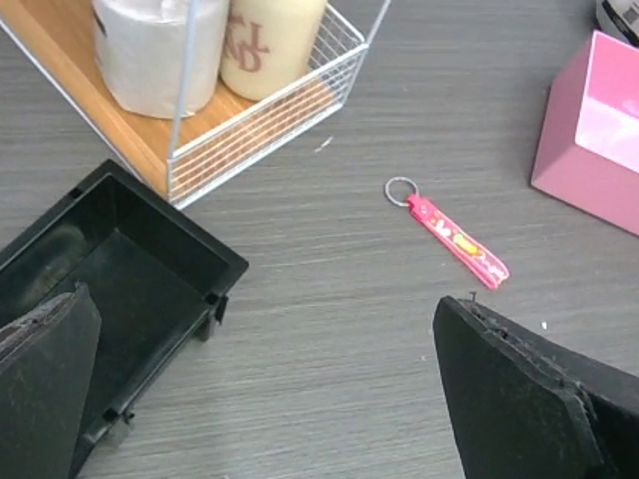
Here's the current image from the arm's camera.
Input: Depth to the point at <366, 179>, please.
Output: approx. 521 mm
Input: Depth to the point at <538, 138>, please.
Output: approx. 590 mm
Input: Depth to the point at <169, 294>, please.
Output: approx. 429 mm
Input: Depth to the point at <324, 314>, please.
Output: approx. 455 mm
